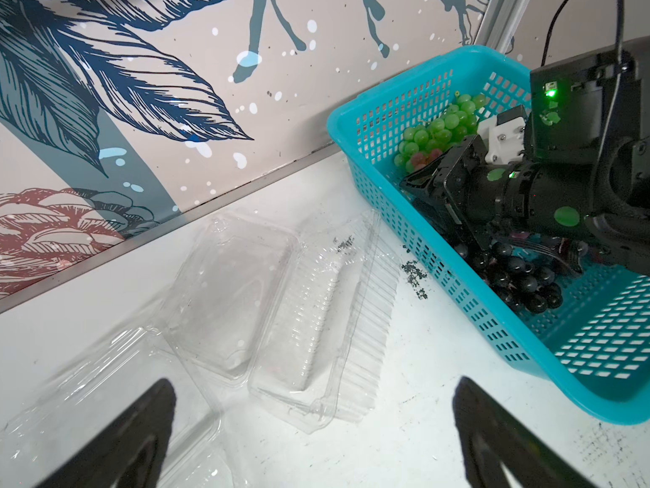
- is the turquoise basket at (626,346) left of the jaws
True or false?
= False
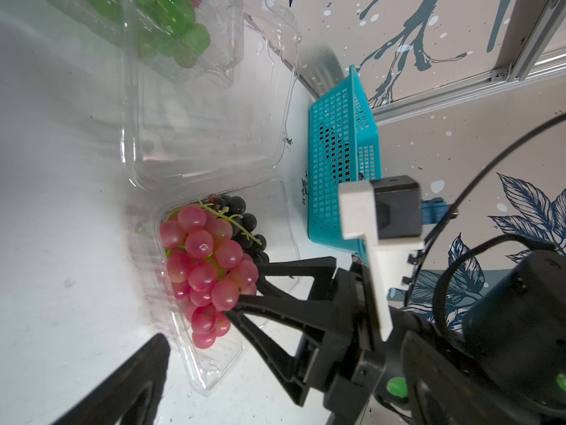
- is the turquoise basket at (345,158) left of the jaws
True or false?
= False
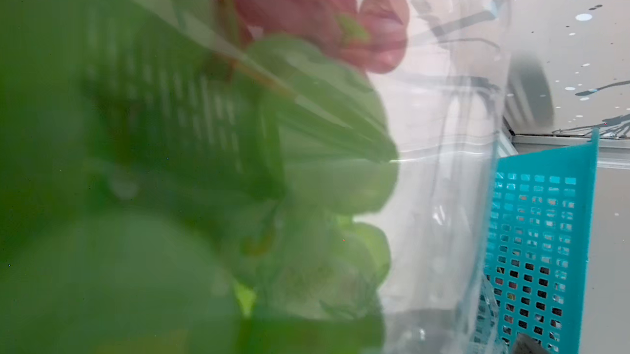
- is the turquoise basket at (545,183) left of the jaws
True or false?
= False
